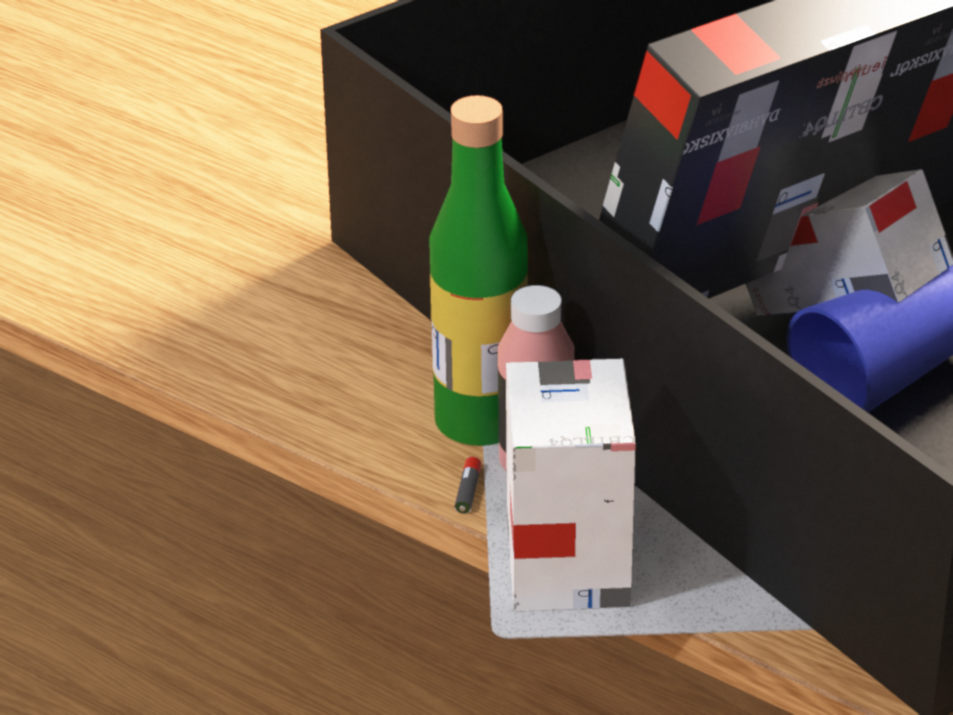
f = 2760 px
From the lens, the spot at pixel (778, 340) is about 1.8 m away.
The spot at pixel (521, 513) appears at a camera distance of 1.6 m.
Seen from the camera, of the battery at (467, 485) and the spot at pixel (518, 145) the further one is the spot at pixel (518, 145).
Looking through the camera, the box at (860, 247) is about 1.7 m away.
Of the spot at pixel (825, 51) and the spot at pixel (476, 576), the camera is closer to the spot at pixel (825, 51).
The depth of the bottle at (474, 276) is 1.7 m.
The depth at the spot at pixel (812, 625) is 1.6 m.
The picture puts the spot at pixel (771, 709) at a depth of 2.7 m.
